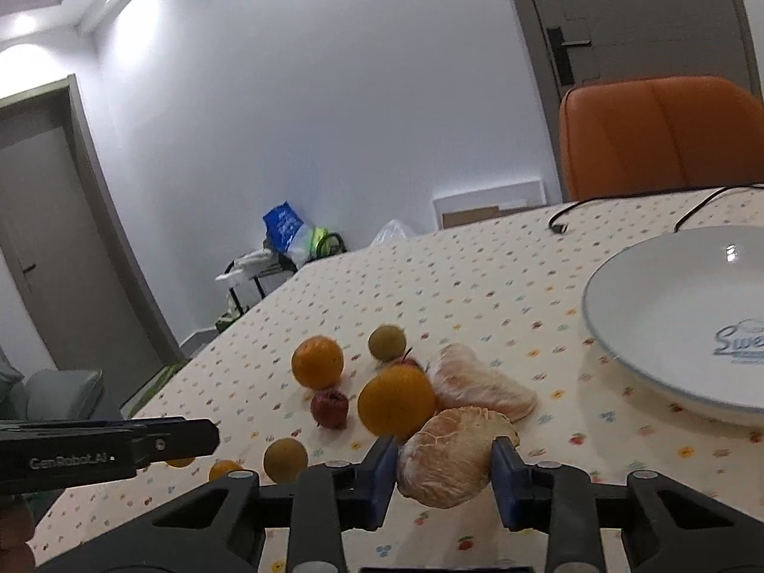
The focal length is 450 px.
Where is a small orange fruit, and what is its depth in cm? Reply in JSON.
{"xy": [316, 359], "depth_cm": 30.3}
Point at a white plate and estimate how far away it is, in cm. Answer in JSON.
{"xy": [754, 324], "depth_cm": 23.0}
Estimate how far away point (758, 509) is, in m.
0.138
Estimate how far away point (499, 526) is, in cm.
17.5
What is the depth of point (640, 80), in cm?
63.1
